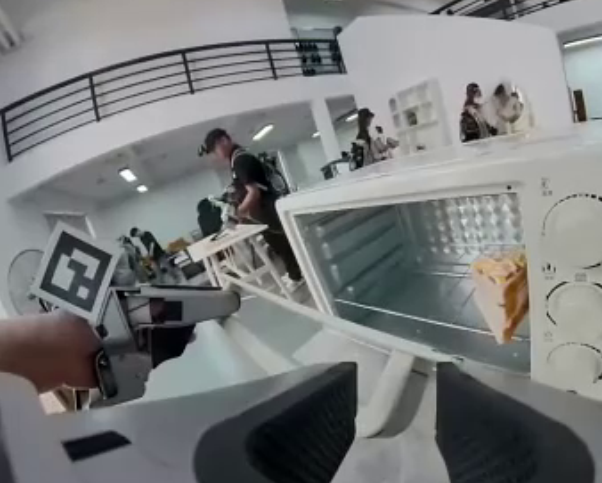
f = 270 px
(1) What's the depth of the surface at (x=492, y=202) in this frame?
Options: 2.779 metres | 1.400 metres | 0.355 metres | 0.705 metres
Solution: 0.355 metres
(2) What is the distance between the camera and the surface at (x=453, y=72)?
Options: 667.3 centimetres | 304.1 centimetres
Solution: 304.1 centimetres
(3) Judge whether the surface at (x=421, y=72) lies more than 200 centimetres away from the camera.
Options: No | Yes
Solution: Yes
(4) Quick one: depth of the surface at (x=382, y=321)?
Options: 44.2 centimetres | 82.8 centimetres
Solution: 44.2 centimetres
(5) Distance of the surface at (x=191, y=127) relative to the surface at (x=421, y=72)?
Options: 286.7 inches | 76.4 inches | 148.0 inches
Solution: 148.0 inches
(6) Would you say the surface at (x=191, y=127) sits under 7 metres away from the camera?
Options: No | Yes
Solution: Yes
